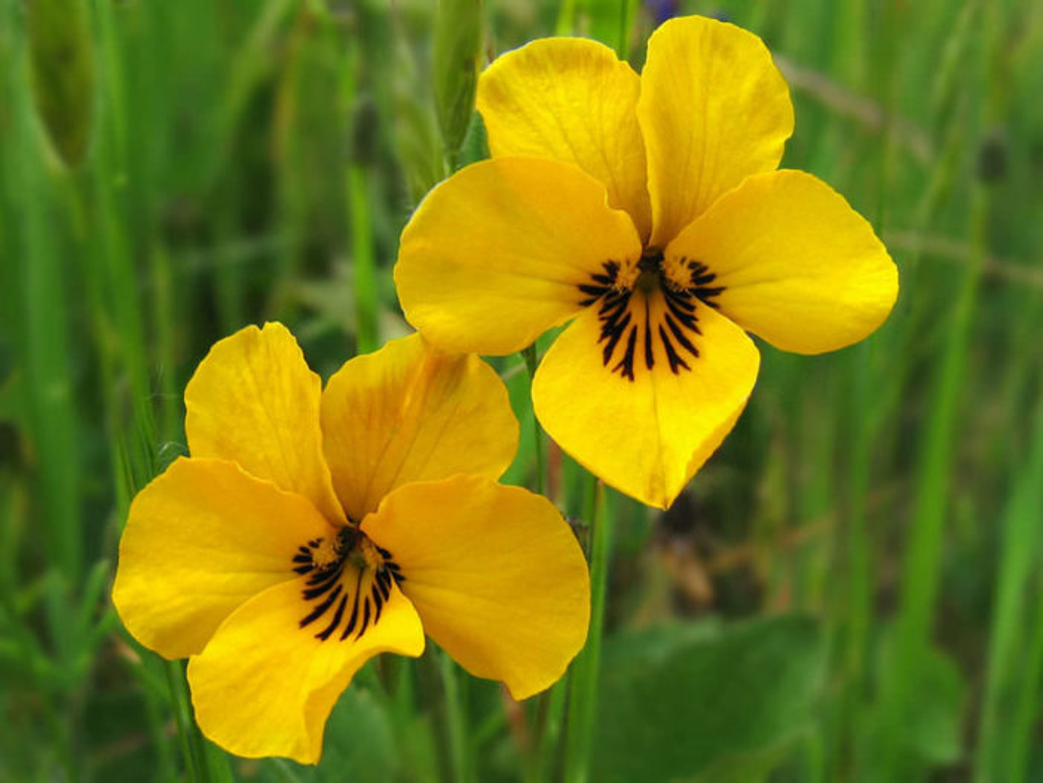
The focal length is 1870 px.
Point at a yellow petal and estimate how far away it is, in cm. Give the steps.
Location: (505, 253)
Endpoints: (401, 303), (603, 202)
Size in pixels = √((603 - 401)² + (303 - 202)²) = 226 px
Real size ≈ 1.2 cm
Depth = focal length · real size / size in pixels = 1870 · 1.2 / 226 = 9.9 cm
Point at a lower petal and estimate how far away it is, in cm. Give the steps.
Location: (287, 670)
Endpoints: (198, 721), (409, 602)
Size in pixels = √((409 - 198)² + (721 - 602)²) = 242 px
Real size ≈ 1.2 cm
Depth = focal length · real size / size in pixels = 1870 · 1.2 / 242 = 9.3 cm
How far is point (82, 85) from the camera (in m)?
0.13
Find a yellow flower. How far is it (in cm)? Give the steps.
Location: (641, 244)
Endpoints: (480, 110), (841, 346)
Size in pixels = √((841 - 480)² + (346 - 110)²) = 431 px
Real size ≈ 2.3 cm
Depth = focal length · real size / size in pixels = 1870 · 2.3 / 431 = 10.0 cm
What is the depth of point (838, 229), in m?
0.10
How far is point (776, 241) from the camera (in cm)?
10.0
